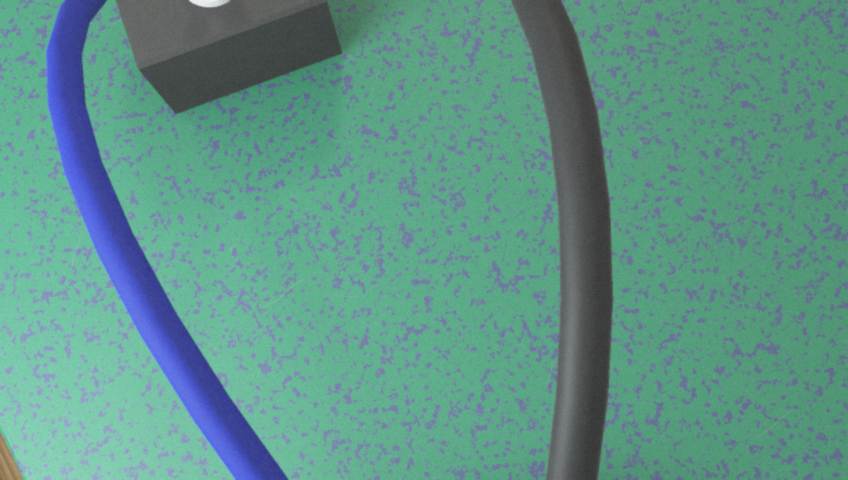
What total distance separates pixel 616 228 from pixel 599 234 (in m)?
0.298

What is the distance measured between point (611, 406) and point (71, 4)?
293 mm

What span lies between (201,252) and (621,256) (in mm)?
199

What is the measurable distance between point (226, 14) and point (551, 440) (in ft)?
0.997

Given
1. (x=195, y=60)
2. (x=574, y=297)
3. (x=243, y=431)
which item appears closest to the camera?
(x=574, y=297)

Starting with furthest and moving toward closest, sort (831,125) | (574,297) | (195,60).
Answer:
(831,125)
(195,60)
(574,297)

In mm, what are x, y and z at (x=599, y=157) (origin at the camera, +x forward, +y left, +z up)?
(209, -35, 16)

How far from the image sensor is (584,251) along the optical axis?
0.203 m

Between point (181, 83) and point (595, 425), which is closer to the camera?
point (595, 425)

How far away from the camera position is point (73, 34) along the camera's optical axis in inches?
11.66

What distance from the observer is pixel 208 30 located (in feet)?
1.494

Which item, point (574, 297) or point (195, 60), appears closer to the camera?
point (574, 297)

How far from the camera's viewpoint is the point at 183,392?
234 mm

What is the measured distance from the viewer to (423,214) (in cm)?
50.1

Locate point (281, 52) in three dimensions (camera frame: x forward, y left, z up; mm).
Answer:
(491, 67, 88)

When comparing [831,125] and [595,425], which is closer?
[595,425]

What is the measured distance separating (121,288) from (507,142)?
0.294 metres

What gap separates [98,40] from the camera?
0.525 metres

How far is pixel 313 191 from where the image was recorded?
1.658 ft

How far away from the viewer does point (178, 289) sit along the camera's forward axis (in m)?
0.498

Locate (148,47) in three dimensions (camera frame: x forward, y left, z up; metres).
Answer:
(0.455, 0.119, 0.083)

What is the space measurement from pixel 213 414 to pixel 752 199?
1.109 feet

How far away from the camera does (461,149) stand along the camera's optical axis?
507 mm
